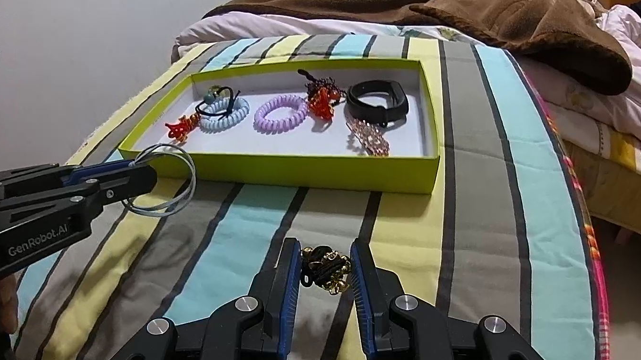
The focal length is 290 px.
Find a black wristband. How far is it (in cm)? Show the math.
Position in the image: (371, 113)
Opposite edges: (346, 103), (408, 103)
Apparent span = 408 − 346 = 62 px
True span ≈ 5.5 cm
Distance = focal length × true span / apparent span = 290 × 5.5 / 62 = 25.7 cm
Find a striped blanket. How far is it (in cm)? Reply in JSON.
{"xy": [503, 238], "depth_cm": 15.6}
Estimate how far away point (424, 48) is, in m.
0.370
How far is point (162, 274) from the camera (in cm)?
17.0
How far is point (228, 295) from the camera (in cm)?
15.8
